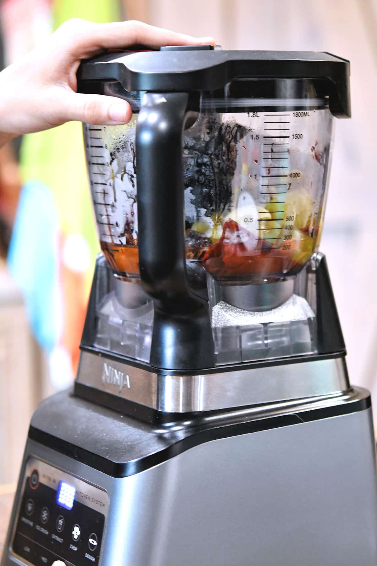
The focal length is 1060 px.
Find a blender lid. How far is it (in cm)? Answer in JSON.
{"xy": [217, 70], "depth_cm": 69.7}
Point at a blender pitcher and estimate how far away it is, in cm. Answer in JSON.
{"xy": [217, 193], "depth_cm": 76.3}
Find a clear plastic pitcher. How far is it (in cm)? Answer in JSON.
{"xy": [227, 181], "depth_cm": 76.2}
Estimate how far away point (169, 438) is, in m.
0.73
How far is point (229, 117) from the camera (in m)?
0.75
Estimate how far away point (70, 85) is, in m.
0.77
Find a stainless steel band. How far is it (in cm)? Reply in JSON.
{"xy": [213, 383], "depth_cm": 75.5}
